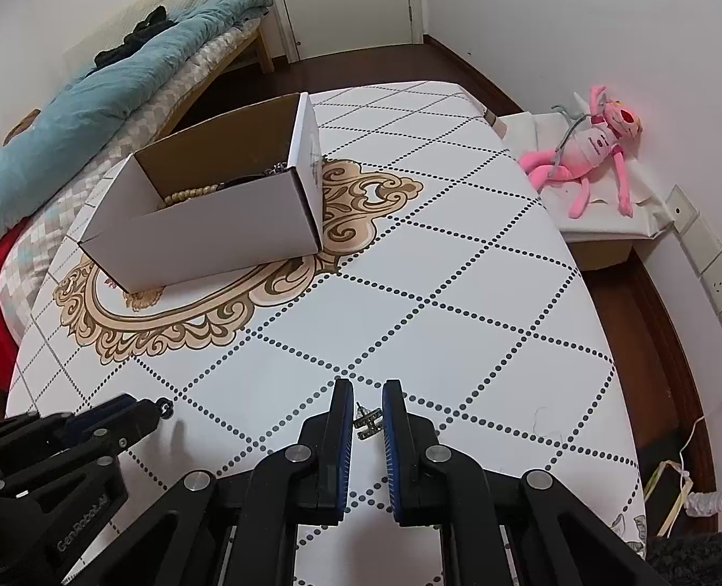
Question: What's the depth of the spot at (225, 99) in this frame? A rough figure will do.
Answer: 157 centimetres

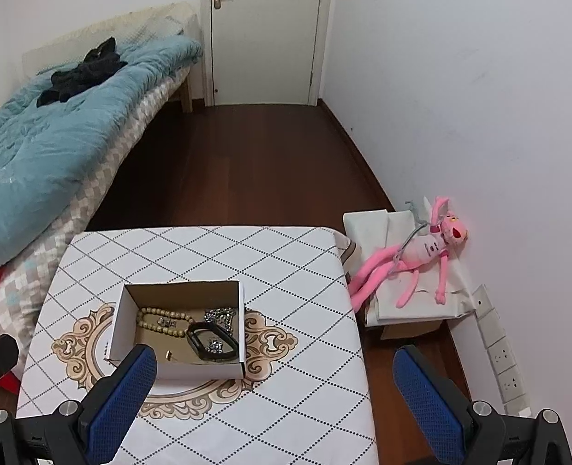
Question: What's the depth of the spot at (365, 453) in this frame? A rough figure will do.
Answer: 28 centimetres

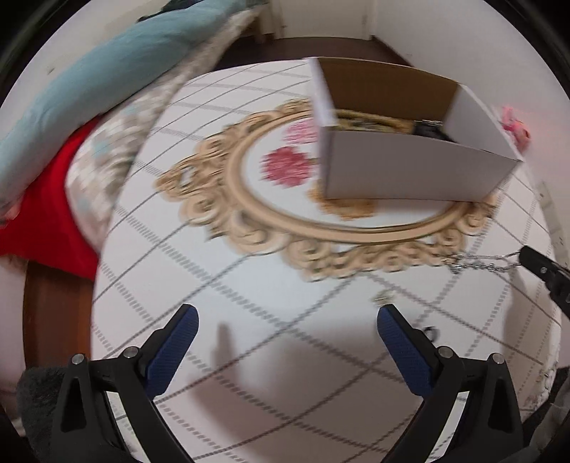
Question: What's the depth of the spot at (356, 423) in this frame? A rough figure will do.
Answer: 10 centimetres

